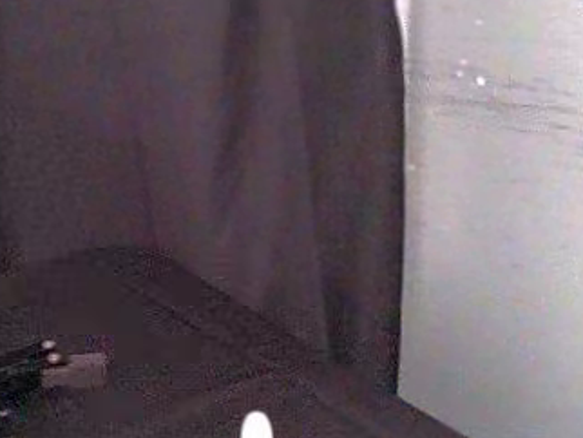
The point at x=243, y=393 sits 55.5 centimeters from the camera.
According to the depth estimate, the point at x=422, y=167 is 86.8 centimeters from the camera.
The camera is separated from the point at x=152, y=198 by 84.1 centimeters.
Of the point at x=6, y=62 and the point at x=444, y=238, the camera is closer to the point at x=6, y=62.
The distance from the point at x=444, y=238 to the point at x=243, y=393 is 39.8 centimeters.
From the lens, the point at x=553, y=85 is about 72.2 centimeters away.
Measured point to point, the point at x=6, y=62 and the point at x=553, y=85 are 54.7 centimeters apart.
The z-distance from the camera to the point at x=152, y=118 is 80.3 centimeters.
